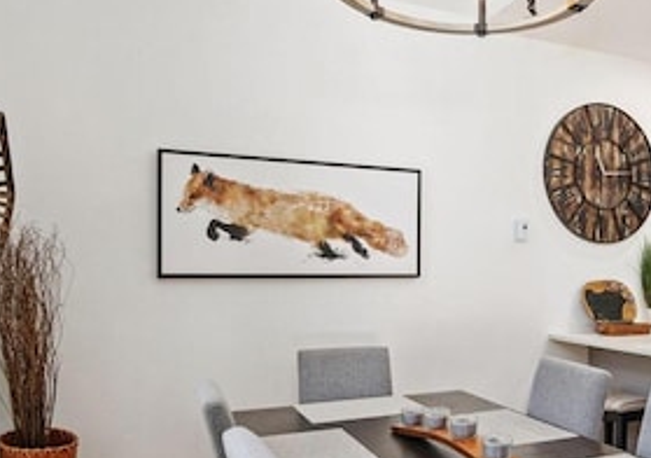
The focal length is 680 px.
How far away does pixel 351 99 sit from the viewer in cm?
358

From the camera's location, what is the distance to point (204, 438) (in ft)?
10.8

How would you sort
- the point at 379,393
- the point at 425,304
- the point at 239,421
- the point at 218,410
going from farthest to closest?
1. the point at 425,304
2. the point at 379,393
3. the point at 239,421
4. the point at 218,410

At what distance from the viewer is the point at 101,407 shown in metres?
3.19

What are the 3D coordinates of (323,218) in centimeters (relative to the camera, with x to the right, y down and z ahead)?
(1, -4, 347)

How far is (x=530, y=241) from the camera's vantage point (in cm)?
386

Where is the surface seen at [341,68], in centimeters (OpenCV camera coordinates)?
(11, -79, 358)

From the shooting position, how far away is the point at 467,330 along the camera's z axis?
12.1 feet

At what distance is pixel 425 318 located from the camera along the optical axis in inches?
142

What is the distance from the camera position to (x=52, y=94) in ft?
10.6

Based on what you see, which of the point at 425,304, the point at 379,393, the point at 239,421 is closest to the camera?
the point at 239,421

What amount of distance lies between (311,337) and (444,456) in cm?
161

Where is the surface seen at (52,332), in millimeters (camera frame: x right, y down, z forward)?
(-1086, 447, 3109)

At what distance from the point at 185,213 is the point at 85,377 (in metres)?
0.82

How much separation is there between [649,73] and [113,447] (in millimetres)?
3743

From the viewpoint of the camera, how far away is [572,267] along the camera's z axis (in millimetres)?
3934

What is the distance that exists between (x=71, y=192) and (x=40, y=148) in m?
0.21

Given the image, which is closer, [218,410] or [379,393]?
[218,410]

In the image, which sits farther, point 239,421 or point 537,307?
point 537,307

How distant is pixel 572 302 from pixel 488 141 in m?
1.10

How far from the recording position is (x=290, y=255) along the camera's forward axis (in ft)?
11.2

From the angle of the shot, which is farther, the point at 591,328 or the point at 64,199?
the point at 591,328

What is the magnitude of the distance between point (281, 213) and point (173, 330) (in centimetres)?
72
